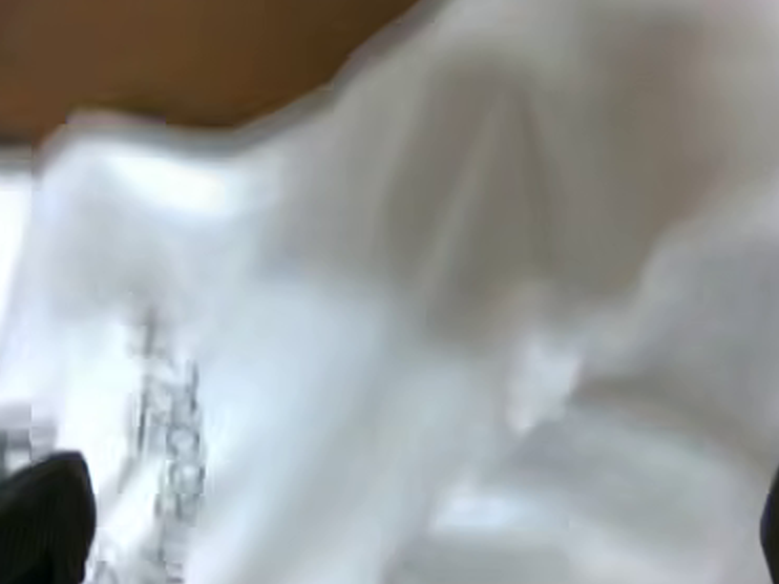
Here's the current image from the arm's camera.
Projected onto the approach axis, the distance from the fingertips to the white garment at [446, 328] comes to 11.5 cm.
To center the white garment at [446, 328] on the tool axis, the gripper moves 0.5 cm right and 3.7 cm down.
